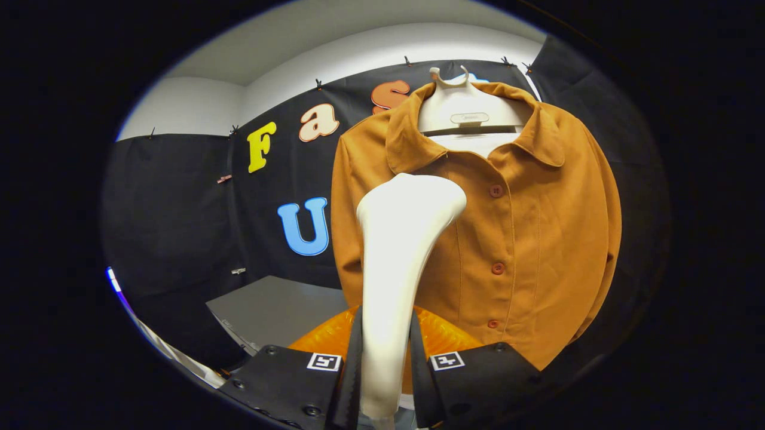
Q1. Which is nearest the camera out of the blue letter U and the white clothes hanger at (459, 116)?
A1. the white clothes hanger

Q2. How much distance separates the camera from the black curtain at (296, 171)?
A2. 88.6 cm

